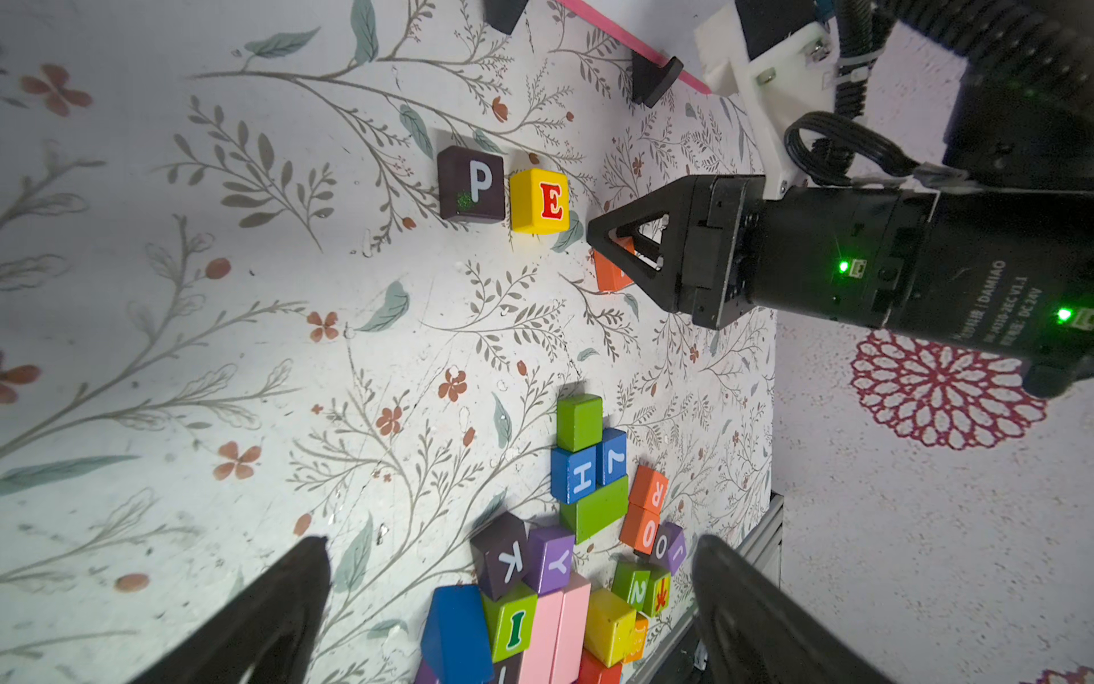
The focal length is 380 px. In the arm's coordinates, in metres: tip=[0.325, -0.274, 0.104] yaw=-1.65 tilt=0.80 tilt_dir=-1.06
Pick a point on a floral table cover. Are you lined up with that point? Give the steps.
Floral table cover: pixel (286, 359)
Spot straight below the gripper: (376, 445)
Gap right in the image ≈ -0.034 m
Gap up in the image ≈ 0.039 m
Image right, in the arm's axes = (cos(yaw), sin(yaw)) = (cos(-1.65), sin(-1.65)) = (-0.079, -0.997)
Image up, in the arm's axes = (-sin(yaw), cos(yaw)) = (0.997, -0.079)
Move = gap right × image right + gap up × image up = -0.034 × (-0.079, -0.997) + 0.039 × (0.997, -0.079) = (0.042, 0.031) m
Target = tip + move = (0.325, -0.274) + (0.042, 0.031) = (0.367, -0.243) m
Distance to move = √(0.042² + 0.031²) = 0.052 m
Lined up (within 0.02 m)? 0.052 ≥ 0.02, so no
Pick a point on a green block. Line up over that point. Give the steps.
Green block: pixel (587, 516)
Spot straight below the gripper: (376, 445)
Gap right in the image ≈ 0.135 m
Gap up in the image ≈ -0.073 m
Image right, in the arm's axes = (cos(yaw), sin(yaw)) = (cos(-1.65), sin(-1.65)) = (-0.079, -0.997)
Image up, in the arm's axes = (-sin(yaw), cos(yaw)) = (0.997, -0.079)
Move = gap right × image right + gap up × image up = 0.135 × (-0.079, -0.997) + (-0.073) × (0.997, -0.079) = (-0.083, -0.129) m
Target = tip + move = (0.325, -0.274) + (-0.083, -0.129) = (0.242, -0.403) m
Distance to move = √((-0.083)² + (-0.129)²) = 0.153 m
Lined up already (within 0.02 m)? 0.153 ≥ 0.02, so no
